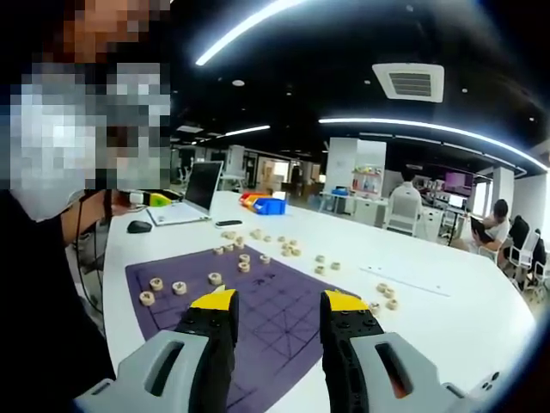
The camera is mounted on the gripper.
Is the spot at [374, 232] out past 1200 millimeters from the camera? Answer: No
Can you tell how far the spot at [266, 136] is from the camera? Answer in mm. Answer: 5149 millimeters from the camera.
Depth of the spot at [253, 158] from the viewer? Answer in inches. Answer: The depth is 207 inches.
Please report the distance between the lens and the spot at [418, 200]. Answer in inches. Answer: About 80 inches.
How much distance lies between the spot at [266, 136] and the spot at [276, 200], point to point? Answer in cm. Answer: Around 466 centimeters.
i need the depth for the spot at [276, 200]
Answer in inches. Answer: The depth is 40 inches.
